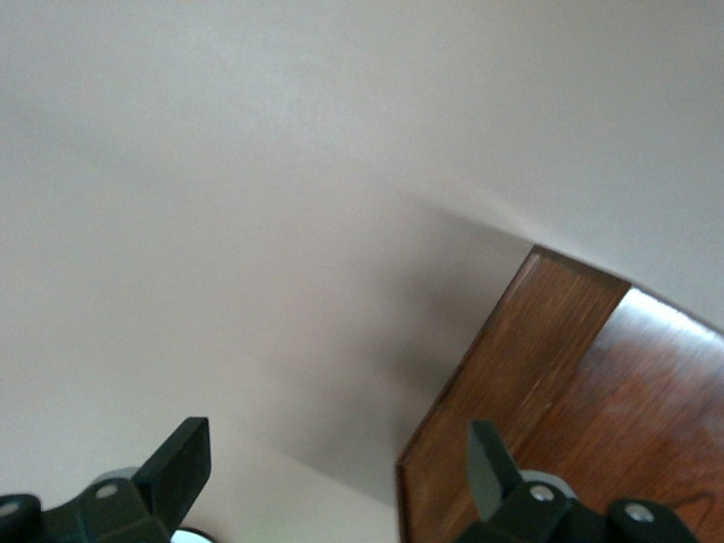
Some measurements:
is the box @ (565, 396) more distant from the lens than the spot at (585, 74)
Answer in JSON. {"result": false}
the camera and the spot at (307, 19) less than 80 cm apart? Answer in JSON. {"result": true}
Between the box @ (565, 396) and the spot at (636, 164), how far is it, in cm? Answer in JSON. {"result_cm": 32}
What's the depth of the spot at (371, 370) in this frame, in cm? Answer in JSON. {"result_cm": 57}
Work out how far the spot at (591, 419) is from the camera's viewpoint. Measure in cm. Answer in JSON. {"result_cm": 34}
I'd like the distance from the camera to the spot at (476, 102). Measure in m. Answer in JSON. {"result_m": 0.50}
